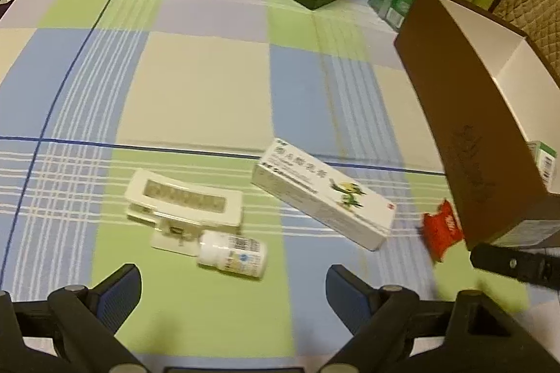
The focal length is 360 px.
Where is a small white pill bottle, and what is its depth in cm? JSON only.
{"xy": [229, 252], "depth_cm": 24.8}
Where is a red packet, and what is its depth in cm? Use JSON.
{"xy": [441, 230], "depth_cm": 29.5}
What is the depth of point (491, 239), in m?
0.292
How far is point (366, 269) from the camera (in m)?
0.288
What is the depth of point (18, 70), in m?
0.332
